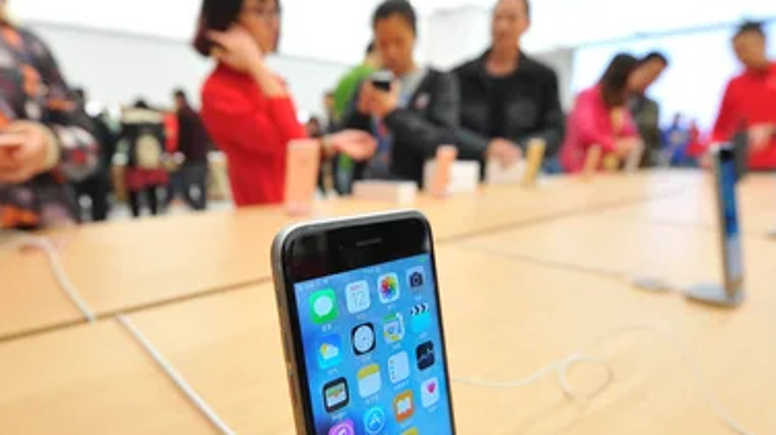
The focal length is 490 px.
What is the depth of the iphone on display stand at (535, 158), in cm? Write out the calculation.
Edges: (537, 138), (530, 185)
Physical size ≈ 18.4 cm
Size in the image = sqrt((537 - 530)^2 + (185 - 138)^2) = 48 px
Depth = focal length * physical size / size in the image = 490 * 18.4 / 48 = 187.8 cm
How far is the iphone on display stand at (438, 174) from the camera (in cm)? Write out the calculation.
Edges: (445, 145), (433, 196)
Physical size ≈ 16.5 cm
Size in the image = sqrt((445 - 433)^2 + (196 - 145)^2) = 52 px
Depth = focal length * physical size / size in the image = 490 * 16.5 / 52 = 155.5 cm
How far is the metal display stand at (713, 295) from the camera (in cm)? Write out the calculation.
Edges: (684, 288), (743, 300)
Physical size ≈ 8.2 cm
Size in the image = sqrt((743 - 684)^2 + (300 - 288)^2) = 60 px
Depth = focal length * physical size / size in the image = 490 * 8.2 / 60 = 67.0 cm
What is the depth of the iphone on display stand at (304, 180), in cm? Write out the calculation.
Edges: (305, 138), (299, 214)
Physical size ≈ 17.6 cm
Size in the image = sqrt((305 - 299)^2 + (214 - 138)^2) = 76 px
Depth = focal length * physical size / size in the image = 490 * 17.6 / 76 = 113.5 cm
